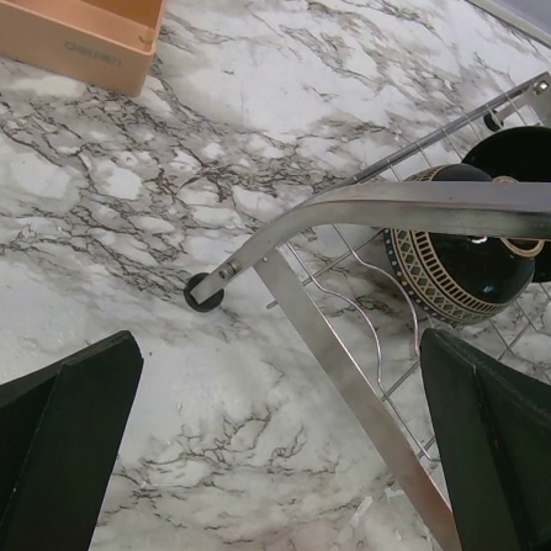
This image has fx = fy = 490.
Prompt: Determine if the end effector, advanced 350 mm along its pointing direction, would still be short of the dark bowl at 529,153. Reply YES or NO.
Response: NO

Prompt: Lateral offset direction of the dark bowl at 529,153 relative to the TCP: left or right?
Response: right

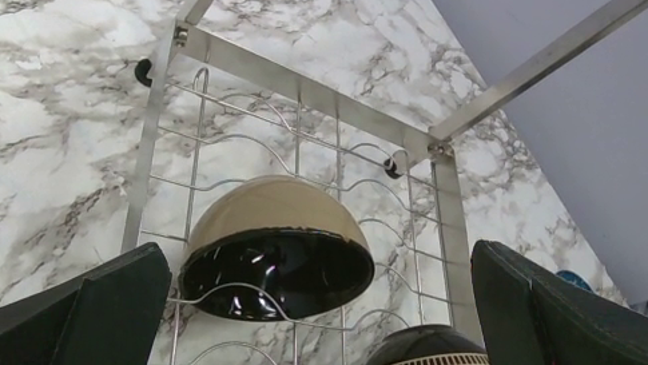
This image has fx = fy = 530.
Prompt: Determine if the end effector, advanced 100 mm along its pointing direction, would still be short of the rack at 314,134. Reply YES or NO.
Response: YES

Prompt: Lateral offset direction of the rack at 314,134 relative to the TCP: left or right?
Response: left

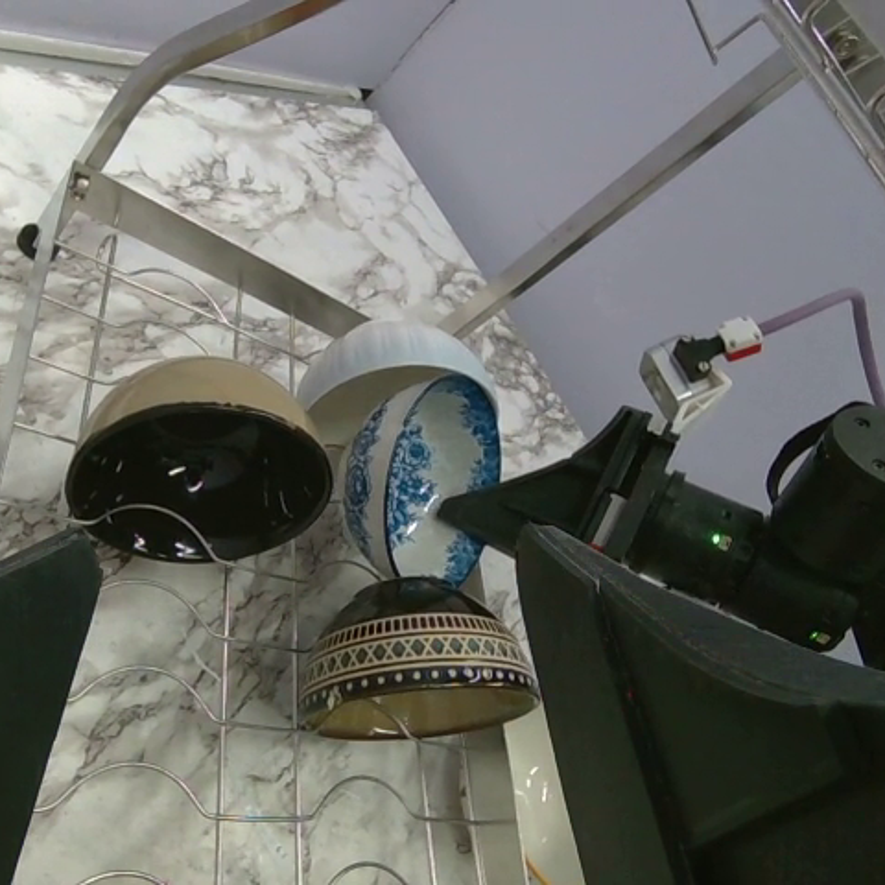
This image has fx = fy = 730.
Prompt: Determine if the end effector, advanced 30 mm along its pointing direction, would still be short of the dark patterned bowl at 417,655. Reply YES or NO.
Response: YES

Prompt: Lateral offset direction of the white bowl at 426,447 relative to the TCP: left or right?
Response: right

